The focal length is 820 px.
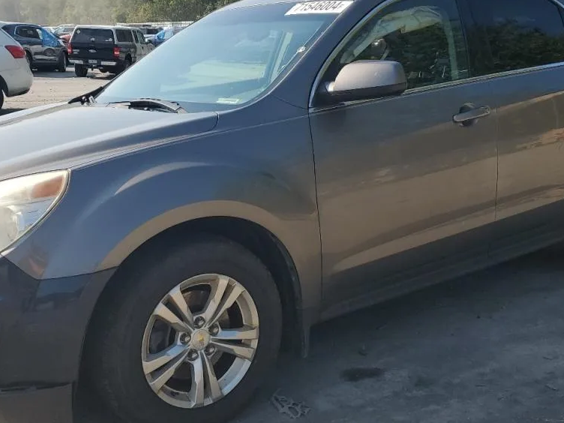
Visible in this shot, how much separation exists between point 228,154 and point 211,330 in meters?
0.72

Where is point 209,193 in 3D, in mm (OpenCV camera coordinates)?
(-285, -72, 3202)

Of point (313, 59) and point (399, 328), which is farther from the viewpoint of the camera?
point (399, 328)

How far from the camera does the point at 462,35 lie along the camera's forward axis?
4.34 meters

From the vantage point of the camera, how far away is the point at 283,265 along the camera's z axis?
3.57 metres

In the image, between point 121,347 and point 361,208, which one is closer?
point 121,347

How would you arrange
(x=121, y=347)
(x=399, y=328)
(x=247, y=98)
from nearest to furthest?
1. (x=121, y=347)
2. (x=247, y=98)
3. (x=399, y=328)

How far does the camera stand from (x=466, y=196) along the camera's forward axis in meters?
4.21

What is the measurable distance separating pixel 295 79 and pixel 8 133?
1.32 m

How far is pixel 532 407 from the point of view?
11.6 feet

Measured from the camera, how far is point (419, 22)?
4.18m

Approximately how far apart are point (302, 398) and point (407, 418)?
486 mm

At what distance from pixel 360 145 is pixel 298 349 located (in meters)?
0.97

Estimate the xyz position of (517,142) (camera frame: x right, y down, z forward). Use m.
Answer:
(1.26, -0.37, 4.44)

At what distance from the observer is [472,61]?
4328 millimetres

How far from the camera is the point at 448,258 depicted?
167 inches

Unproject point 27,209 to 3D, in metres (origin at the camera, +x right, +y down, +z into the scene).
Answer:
(-0.92, -0.01, 2.91)

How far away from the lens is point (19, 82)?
48.9 feet

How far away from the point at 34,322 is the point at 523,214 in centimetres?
283

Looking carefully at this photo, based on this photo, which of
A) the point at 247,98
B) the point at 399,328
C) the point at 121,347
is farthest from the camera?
the point at 399,328

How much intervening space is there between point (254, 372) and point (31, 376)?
0.96 meters

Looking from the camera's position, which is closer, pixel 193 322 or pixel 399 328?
pixel 193 322

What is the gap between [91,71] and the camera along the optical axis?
98.4 feet
